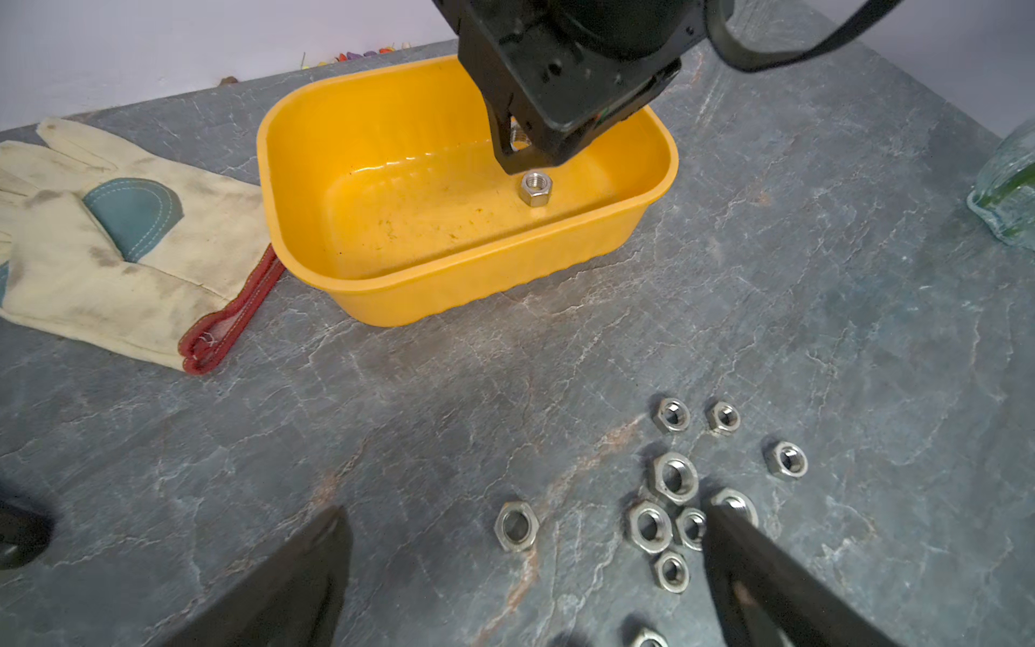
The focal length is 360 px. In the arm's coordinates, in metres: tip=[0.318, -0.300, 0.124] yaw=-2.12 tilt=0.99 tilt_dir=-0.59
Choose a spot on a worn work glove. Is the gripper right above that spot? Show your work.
Worn work glove: pixel (142, 268)
Spot straight below the gripper: (507, 532)
Error right in the picture ≈ -0.235 m
Error up in the picture ≈ 0.137 m
Picture right, in the arm's axes = (cos(yaw), sin(yaw)) = (cos(-2.12), sin(-2.12)) = (-0.522, -0.853)
Picture up, in the arm's axes = (-sin(yaw), cos(yaw)) = (0.853, -0.522)
Move = error right · picture right + error up · picture up = -0.235 · (-0.522, -0.853) + 0.137 · (0.853, -0.522) = (0.240, 0.129) m
Goal = tip + move = (0.318, -0.300) + (0.240, 0.129) = (0.558, -0.171) m
Length of the move = √(0.240² + 0.129²) = 0.272 m
Lined up (within 0.02 m)? 0.272 ≥ 0.02, so no
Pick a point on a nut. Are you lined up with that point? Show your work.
Nut: pixel (674, 477)
Spot straight below the gripper: (507, 532)
Error right in the picture ≈ 0.095 m
Error up in the picture ≈ 0.027 m
Picture right, in the arm's axes = (cos(yaw), sin(yaw)) = (cos(-2.12), sin(-2.12)) = (-0.522, -0.853)
Picture up, in the arm's axes = (-sin(yaw), cos(yaw)) = (0.853, -0.522)
Move = error right · picture right + error up · picture up = 0.095 · (-0.522, -0.853) + 0.027 · (0.853, -0.522) = (-0.027, -0.095) m
Goal = tip + move = (0.318, -0.300) + (-0.027, -0.095) = (0.291, -0.395) m
Length of the move = √((-0.027)² + (-0.095)²) = 0.099 m
Lined up (within 0.02 m)? 0.099 ≥ 0.02, so no
